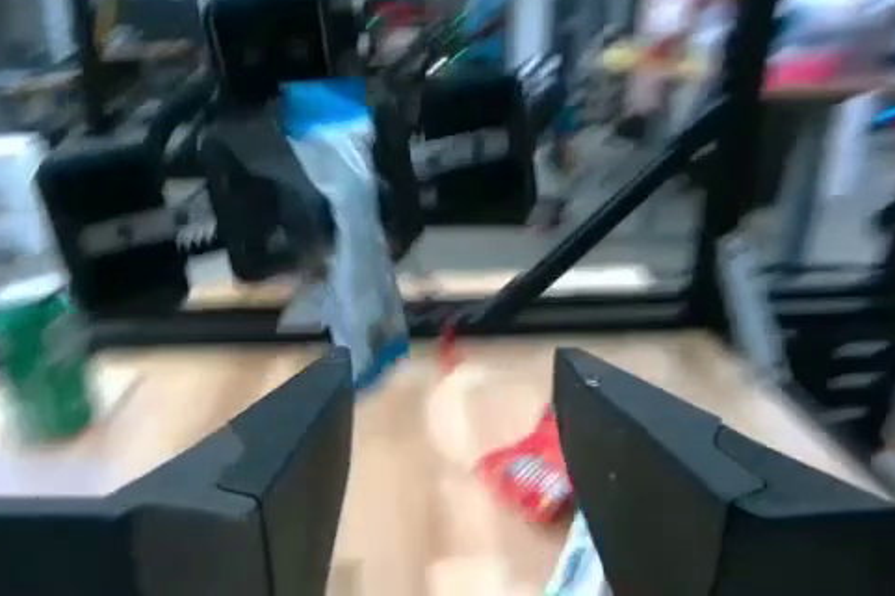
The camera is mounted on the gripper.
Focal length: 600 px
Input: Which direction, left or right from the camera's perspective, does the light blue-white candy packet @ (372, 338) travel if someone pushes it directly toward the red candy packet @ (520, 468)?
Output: right
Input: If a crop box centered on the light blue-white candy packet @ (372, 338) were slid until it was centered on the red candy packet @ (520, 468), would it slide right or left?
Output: right
